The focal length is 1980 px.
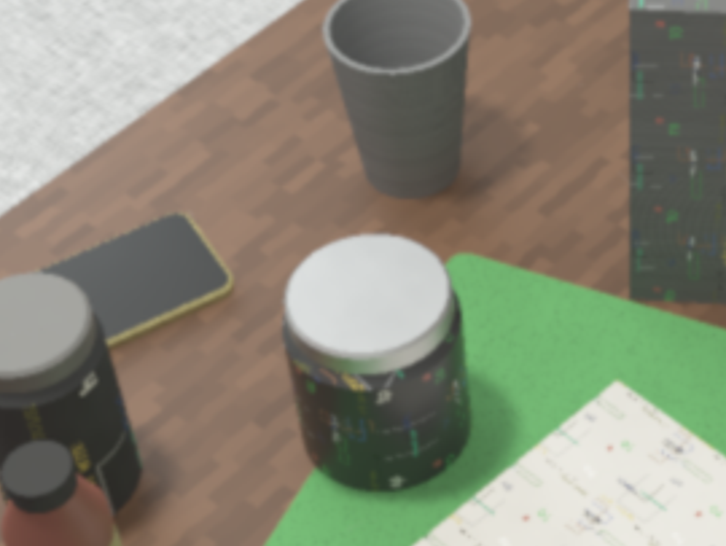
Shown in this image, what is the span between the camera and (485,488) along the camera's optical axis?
95.4 cm

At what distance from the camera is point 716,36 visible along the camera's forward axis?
918mm

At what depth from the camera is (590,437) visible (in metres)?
0.969

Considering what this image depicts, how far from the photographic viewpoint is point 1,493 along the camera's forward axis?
99.3 cm

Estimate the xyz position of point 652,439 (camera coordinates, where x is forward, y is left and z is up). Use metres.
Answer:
(0.963, -0.142, -0.082)

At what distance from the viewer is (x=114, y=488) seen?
3.208 feet

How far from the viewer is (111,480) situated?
0.973 meters

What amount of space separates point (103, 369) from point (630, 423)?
0.257m

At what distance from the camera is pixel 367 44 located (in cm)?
111.9

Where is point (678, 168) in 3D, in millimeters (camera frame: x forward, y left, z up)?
(983, -158, 53)

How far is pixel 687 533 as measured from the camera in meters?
0.923
